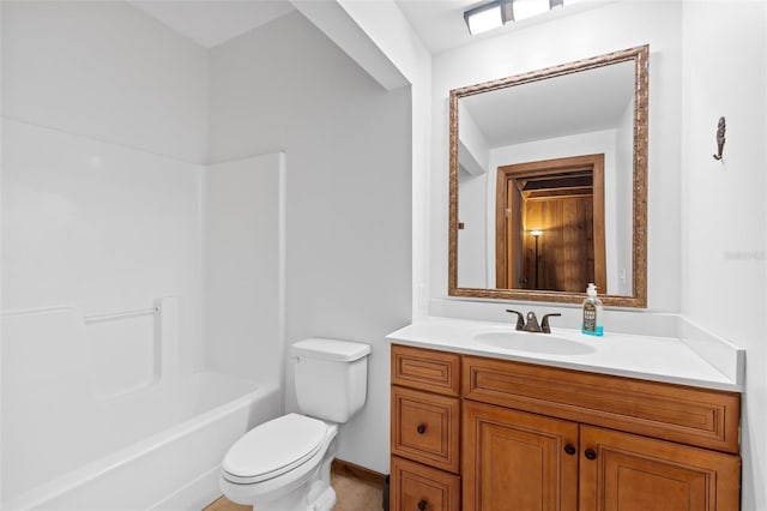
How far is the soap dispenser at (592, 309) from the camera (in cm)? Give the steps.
Opposite edges: (592, 283), (592, 335)
Actual span ≈ 23.1 cm
Apparent span = 335 - 283 = 52 px
Focal length ≈ 340 px
Depth = focal length × actual span / apparent span = 340 × 23.1 / 52 = 151.0 cm
